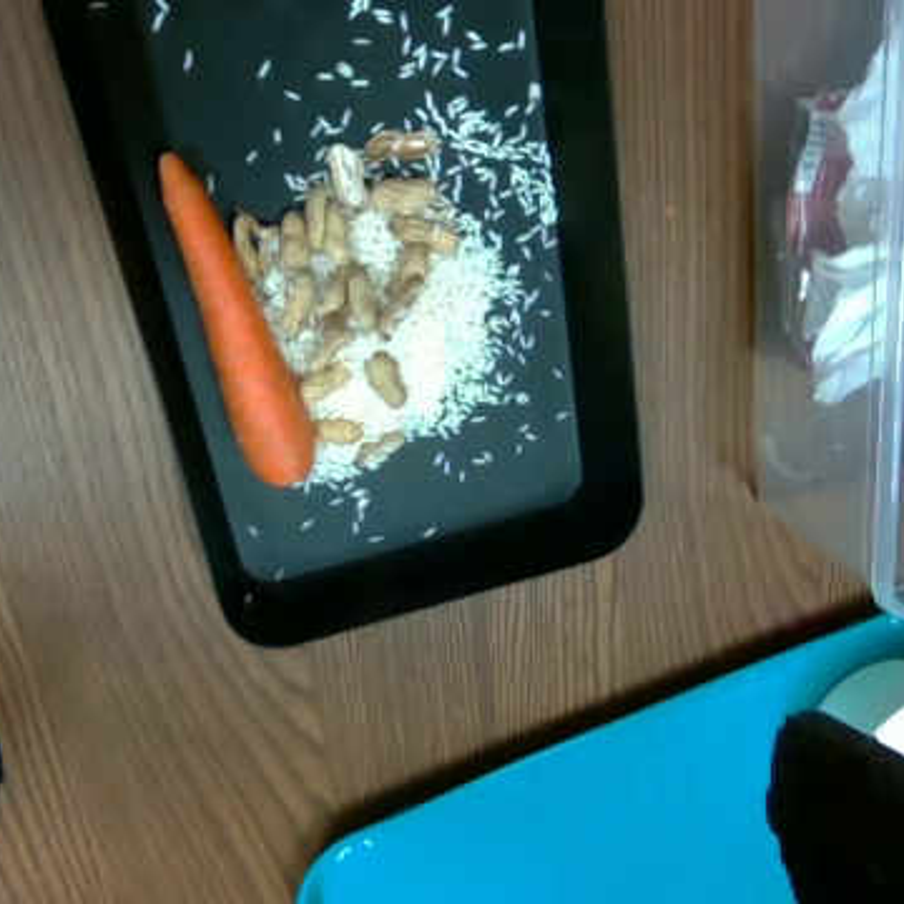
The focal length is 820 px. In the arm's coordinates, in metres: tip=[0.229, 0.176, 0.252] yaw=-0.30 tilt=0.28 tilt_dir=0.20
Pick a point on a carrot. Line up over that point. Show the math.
Carrot: pixel (269, 418)
Where the gripper would land: (237, 349)
Gap right in the picture: about 0.011 m
Gap up in the picture: about -0.027 m
Picture right, in the arm's axes = (cos(yaw), sin(yaw)) = (cos(-0.30), sin(-0.30)) = (0.955, -0.296)
Picture up, in the arm's axes = (-sin(yaw), cos(yaw)) = (0.296, 0.955)
Move = gap right * picture right + gap up * picture up = 0.011 * (0.955, -0.296) + (-0.027) * (0.296, 0.955) = (0.003, -0.029) m
Target = tip + move = (0.229, 0.176) + (0.003, -0.029) = (0.232, 0.147) m
Distance to move = sqrt(0.003^2 + (-0.029)^2) = 0.029 m
Lined up to begin with (within 0.02 m)? 0.029 >= 0.02, so no
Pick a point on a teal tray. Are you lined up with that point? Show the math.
Teal tray: pixel (621, 817)
Where the gripper would land: (237, 349)
Gap right in the picture: about 0.208 m
Gap up in the picture: about -0.284 m
Picture right, in the arm's axes = (cos(yaw), sin(yaw)) = (cos(-0.30), sin(-0.30)) = (0.955, -0.296)
Picture up, in the arm's axes = (-sin(yaw), cos(yaw)) = (0.296, 0.955)
Move = gap right * picture right + gap up * picture up = 0.208 * (0.955, -0.296) + (-0.284) * (0.296, 0.955) = (0.115, -0.333) m
Target = tip + move = (0.229, 0.176) + (0.115, -0.333) = (0.344, -0.157) m
Distance to move = sqrt(0.115^2 + (-0.333)^2) = 0.352 m
Lined up (within 0.02 m)? 0.352 >= 0.02, so no
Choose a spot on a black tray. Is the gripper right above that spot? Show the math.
Black tray: pixel (521, 518)
Where the gripper would land: (237, 349)
Gap right in the picture: about 0.132 m
Gap up in the picture: about -0.090 m
Picture right, in the arm's axes = (cos(yaw), sin(yaw)) = (cos(-0.30), sin(-0.30)) = (0.955, -0.296)
Picture up, in the arm's axes = (-sin(yaw), cos(yaw)) = (0.296, 0.955)
Move = gap right * picture right + gap up * picture up = 0.132 * (0.955, -0.296) + (-0.090) * (0.296, 0.955) = (0.099, -0.125) m
Target = tip + move = (0.229, 0.176) + (0.099, -0.125) = (0.328, 0.051) m
Distance to move = sqrt(0.099^2 + (-0.125)^2) = 0.159 m
Lined up (within 0.02 m)? 0.159 >= 0.02, so no
